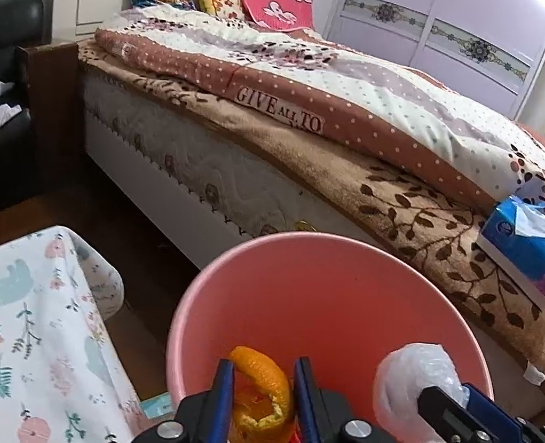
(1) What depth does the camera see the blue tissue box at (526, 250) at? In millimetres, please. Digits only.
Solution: 315
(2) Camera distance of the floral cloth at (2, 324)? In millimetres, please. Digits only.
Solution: 167
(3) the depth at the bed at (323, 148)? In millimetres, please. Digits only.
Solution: 492
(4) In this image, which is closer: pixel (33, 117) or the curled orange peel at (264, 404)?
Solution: curled orange peel at (264, 404)
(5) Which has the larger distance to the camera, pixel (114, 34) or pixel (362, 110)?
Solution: pixel (114, 34)
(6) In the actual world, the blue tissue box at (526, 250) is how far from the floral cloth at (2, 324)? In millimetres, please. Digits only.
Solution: 524
